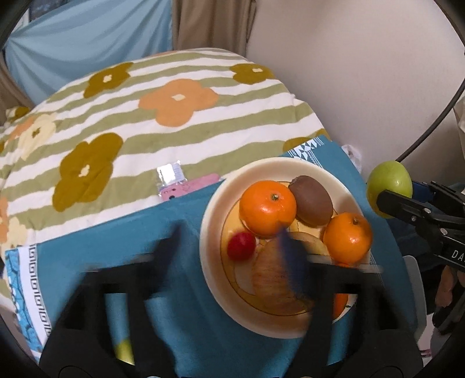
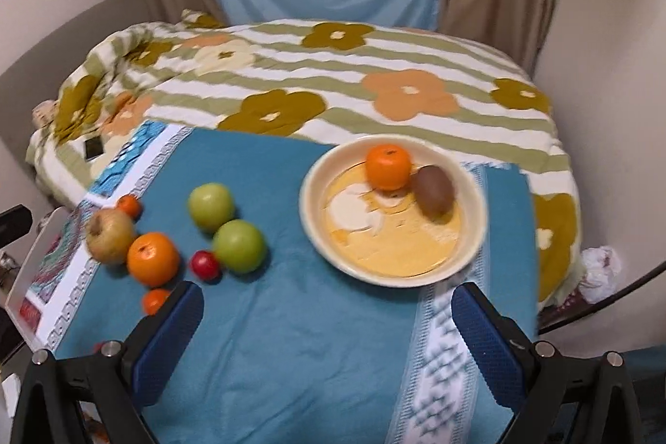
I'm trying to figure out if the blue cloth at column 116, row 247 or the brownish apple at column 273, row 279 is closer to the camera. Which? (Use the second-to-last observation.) brownish apple
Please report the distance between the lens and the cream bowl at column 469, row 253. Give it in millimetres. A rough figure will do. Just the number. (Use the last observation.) 257
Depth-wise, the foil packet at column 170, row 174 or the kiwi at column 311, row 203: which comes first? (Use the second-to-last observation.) kiwi
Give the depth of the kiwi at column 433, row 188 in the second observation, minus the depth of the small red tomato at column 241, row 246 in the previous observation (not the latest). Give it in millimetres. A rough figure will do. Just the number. 142
